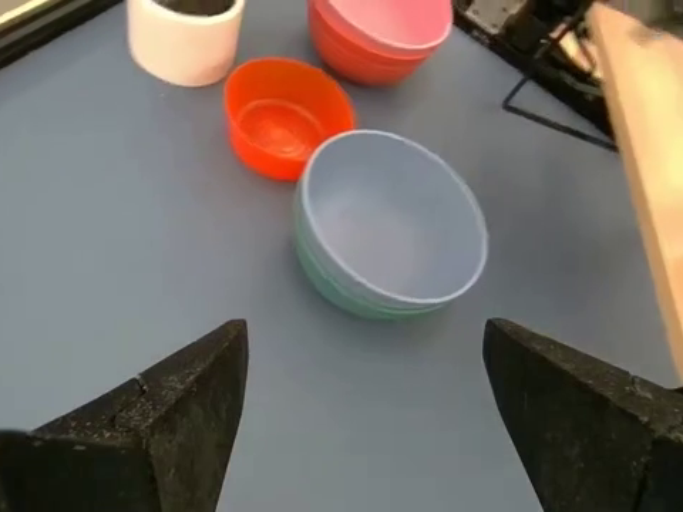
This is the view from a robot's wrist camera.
Input: How far from the camera would you say the small red bowl near (283, 115) is? Use a full sentence.
Output: The z-distance from the camera to the small red bowl near (283, 115) is 46.3 centimeters.
Input: How far from the camera would you say the light blue bowl near (392, 233) is? Use a full sentence.
Output: The z-distance from the camera to the light blue bowl near (392, 233) is 41.6 centimeters.
Input: How far from the camera would you say the surface at (130, 172) is? Use a full sentence.
Output: The z-distance from the camera to the surface at (130, 172) is 38.1 centimeters.
Input: How far from the camera would you say the surface at (443, 206) is? Use a full sentence.
Output: The z-distance from the camera to the surface at (443, 206) is 39.8 centimeters.
Input: How far from the camera would you say the surface at (470, 201) is? Use a full sentence.
Output: The z-distance from the camera to the surface at (470, 201) is 37.9 centimeters.
